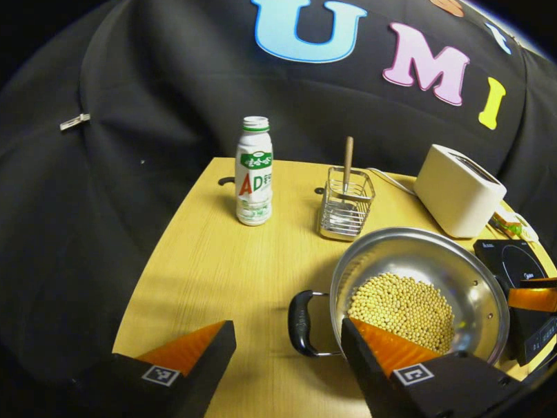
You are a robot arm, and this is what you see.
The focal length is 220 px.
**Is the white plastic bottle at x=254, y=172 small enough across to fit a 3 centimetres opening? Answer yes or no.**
no

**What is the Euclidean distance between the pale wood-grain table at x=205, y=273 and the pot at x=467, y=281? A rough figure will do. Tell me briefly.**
I'd say 40 centimetres.

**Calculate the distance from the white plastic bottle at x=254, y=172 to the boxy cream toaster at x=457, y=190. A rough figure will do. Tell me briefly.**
The distance is about 42 centimetres.

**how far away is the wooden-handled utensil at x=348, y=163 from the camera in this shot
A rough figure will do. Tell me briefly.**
Somewhere near 38 centimetres.

